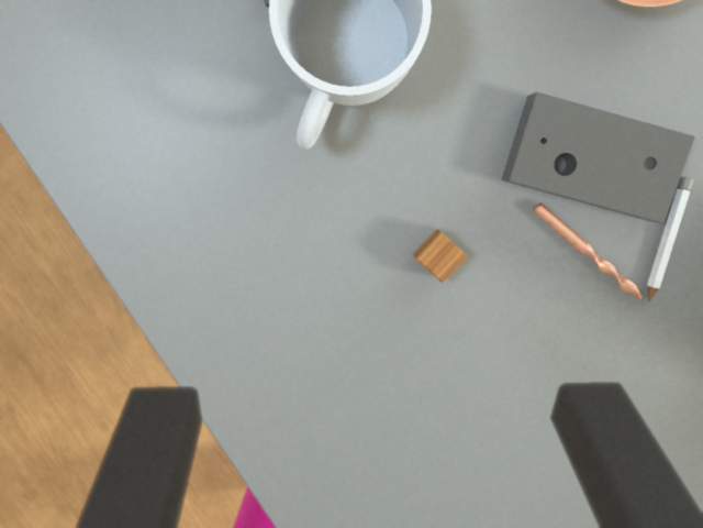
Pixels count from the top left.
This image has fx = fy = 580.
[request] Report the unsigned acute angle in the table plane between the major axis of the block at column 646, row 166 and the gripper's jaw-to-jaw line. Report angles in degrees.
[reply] 15
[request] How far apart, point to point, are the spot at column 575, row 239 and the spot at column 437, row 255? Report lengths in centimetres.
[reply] 9.5
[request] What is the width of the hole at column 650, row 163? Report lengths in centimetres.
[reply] 0.8
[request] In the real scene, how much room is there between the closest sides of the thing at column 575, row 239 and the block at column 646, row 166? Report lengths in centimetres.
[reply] 0.7
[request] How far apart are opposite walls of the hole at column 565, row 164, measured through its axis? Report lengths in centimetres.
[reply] 1.5
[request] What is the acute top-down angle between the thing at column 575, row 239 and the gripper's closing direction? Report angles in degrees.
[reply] 39
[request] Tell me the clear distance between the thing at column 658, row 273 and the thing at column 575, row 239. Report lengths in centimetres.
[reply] 0.4
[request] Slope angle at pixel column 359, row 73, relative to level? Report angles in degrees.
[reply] 0
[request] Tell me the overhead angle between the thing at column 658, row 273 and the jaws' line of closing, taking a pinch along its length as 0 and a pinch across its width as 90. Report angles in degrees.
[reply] 78
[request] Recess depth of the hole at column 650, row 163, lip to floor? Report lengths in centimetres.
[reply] 0.3
